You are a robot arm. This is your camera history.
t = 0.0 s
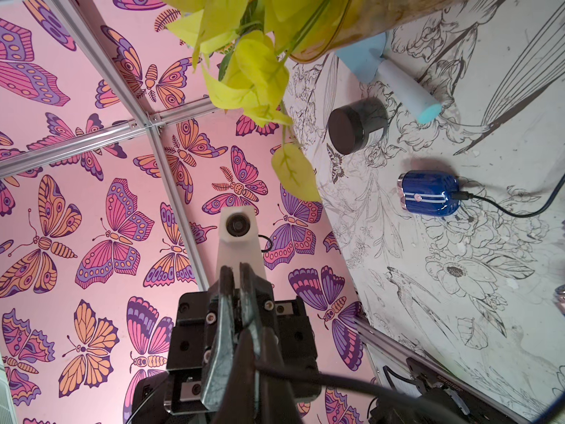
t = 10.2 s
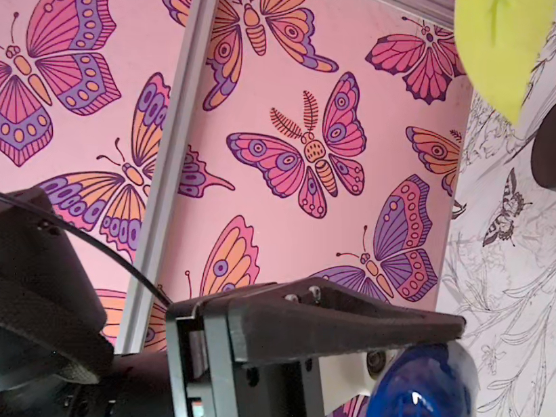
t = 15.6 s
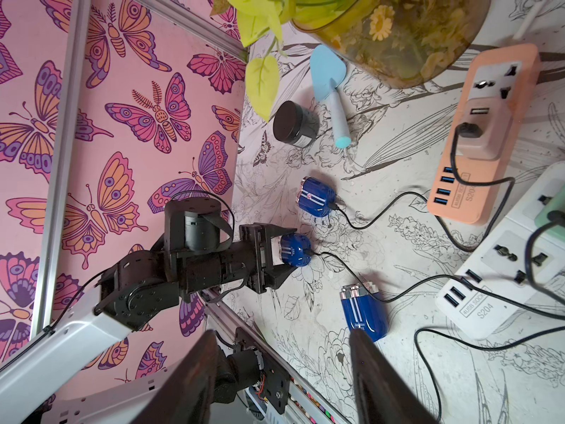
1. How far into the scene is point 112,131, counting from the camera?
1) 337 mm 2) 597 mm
2
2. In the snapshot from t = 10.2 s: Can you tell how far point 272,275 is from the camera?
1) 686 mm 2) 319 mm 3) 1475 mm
1
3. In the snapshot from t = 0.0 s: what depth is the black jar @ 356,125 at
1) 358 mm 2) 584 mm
1
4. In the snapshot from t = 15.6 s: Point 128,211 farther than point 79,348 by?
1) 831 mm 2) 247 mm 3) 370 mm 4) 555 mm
3
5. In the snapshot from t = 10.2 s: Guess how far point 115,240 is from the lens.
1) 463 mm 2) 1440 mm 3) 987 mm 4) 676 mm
4
